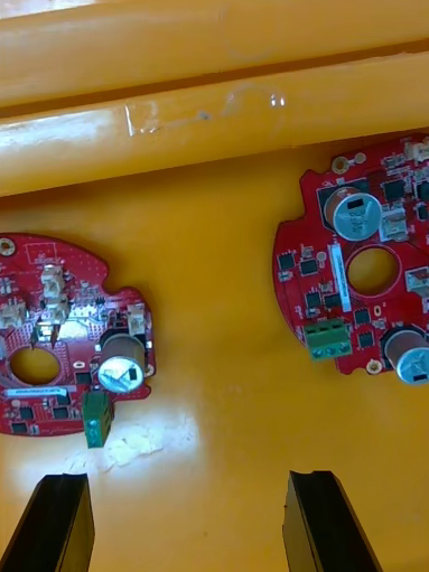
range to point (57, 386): 172 mm.
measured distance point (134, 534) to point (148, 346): 106 mm.
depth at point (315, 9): 86 mm.
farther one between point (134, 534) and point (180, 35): Point (134, 534).
